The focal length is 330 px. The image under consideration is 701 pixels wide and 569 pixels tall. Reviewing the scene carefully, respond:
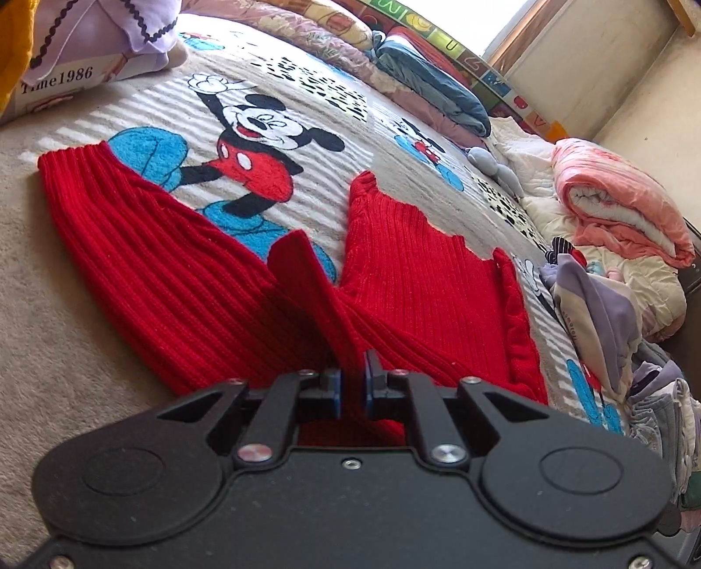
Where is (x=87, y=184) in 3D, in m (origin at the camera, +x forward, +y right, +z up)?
(0.148, -0.167, 0.062)

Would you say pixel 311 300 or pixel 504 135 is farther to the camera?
pixel 504 135

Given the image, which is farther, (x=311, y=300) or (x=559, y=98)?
(x=559, y=98)

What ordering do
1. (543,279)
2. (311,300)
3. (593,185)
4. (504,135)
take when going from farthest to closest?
(504,135) → (593,185) → (543,279) → (311,300)

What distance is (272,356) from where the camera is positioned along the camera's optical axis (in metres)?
0.153

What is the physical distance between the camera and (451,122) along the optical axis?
44.06 inches

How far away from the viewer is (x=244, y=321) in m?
0.157

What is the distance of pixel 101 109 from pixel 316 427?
332 millimetres

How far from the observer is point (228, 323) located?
151 millimetres

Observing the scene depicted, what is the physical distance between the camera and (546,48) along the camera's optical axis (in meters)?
1.191

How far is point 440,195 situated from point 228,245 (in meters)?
0.411

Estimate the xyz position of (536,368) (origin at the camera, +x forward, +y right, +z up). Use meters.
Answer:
(0.267, 0.175, -0.082)

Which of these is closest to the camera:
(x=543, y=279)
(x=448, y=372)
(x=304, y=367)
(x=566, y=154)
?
(x=304, y=367)

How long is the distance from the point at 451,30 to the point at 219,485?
195.9cm

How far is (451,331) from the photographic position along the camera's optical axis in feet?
0.838

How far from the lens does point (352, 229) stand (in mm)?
262

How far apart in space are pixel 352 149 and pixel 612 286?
0.556 m

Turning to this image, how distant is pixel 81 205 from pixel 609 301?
0.728 meters

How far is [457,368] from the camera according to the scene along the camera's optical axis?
20.1 cm

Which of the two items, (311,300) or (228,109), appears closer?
(311,300)

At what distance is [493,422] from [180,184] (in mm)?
238

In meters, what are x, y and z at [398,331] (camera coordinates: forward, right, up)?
(0.190, 0.027, -0.029)

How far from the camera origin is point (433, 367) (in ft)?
0.626
